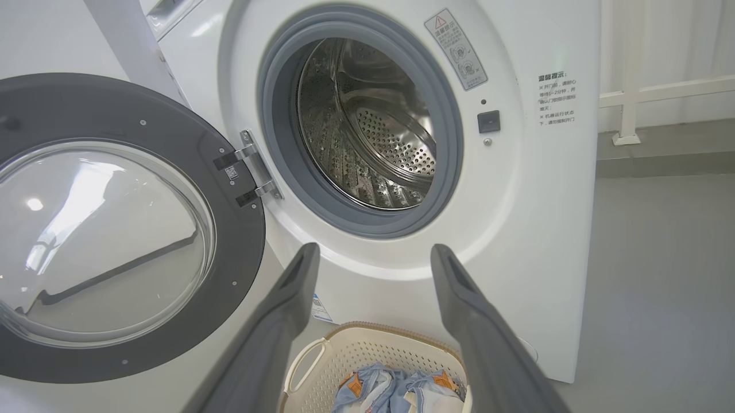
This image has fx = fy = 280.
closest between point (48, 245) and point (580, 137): point (580, 137)
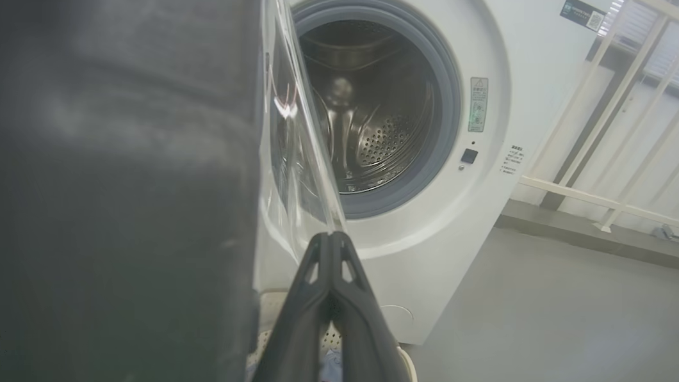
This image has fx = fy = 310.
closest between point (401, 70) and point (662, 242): point (401, 70)
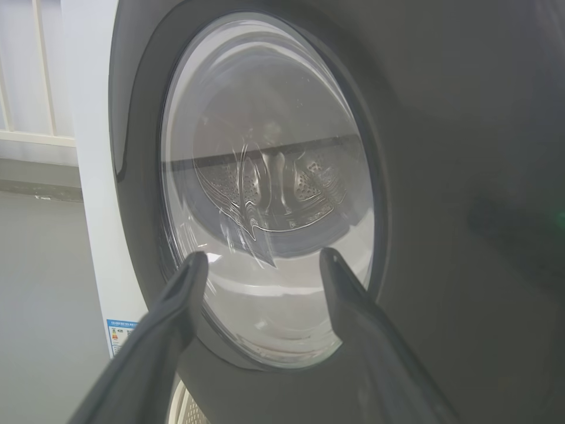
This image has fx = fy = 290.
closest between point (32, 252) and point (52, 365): point (52, 365)
